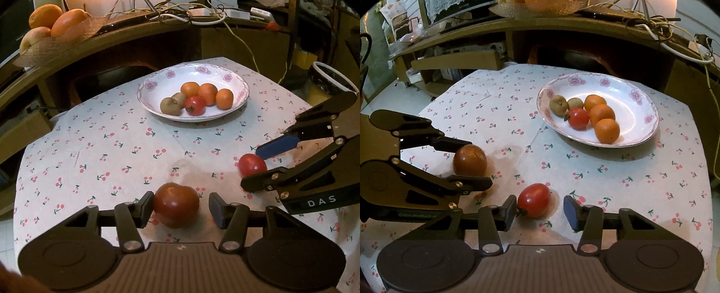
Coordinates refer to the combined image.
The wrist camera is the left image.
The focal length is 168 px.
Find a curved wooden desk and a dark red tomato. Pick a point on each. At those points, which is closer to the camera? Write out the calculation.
Curved wooden desk: at (112, 42), depth ≈ 23.6 cm
Dark red tomato: at (176, 207), depth ≈ 11.5 cm
Compare the depths: 11.5 < 23.6
Closer to the camera: dark red tomato
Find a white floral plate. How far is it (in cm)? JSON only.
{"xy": [236, 76], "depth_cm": 23.7}
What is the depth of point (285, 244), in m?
0.05
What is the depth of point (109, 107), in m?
0.26
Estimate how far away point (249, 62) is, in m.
0.41
